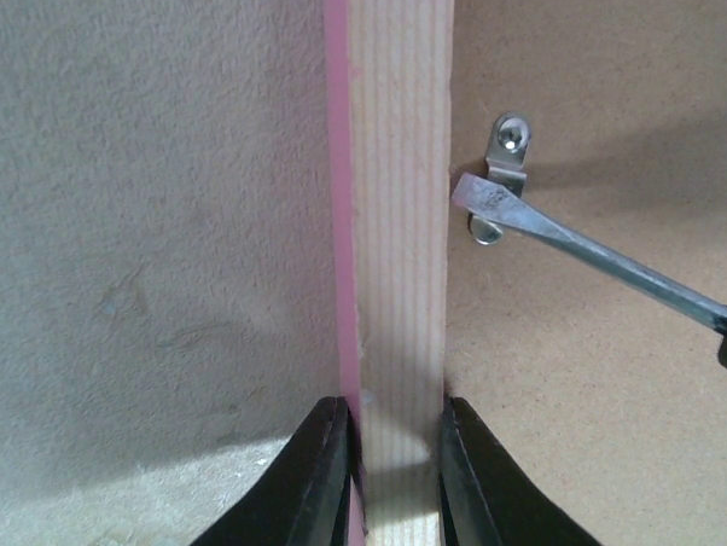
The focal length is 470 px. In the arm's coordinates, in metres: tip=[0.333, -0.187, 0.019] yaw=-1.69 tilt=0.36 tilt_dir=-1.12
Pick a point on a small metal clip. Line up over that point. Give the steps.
Small metal clip: pixel (511, 134)
Where the gripper would land: (394, 424)
Offset right in the image ~ 0.021 m
Offset up in the image ~ 0.056 m
Image right, in the arm's axes = (cos(yaw), sin(yaw)) = (cos(-1.69), sin(-1.69)) = (-0.119, -0.993)
Image up, in the arm's axes = (-sin(yaw), cos(yaw)) = (0.993, -0.119)
Move = offset right * image right + offset up * image up = 0.021 * (-0.119, -0.993) + 0.056 * (0.993, -0.119) = (0.053, -0.028) m
New position = tip + move = (0.333, -0.187) + (0.053, -0.028) = (0.386, -0.215) m
Distance to move = sqrt(0.053**2 + (-0.028)**2) = 0.060 m
Lined up to begin with (within 0.02 m)? 0.060 >= 0.02, so no
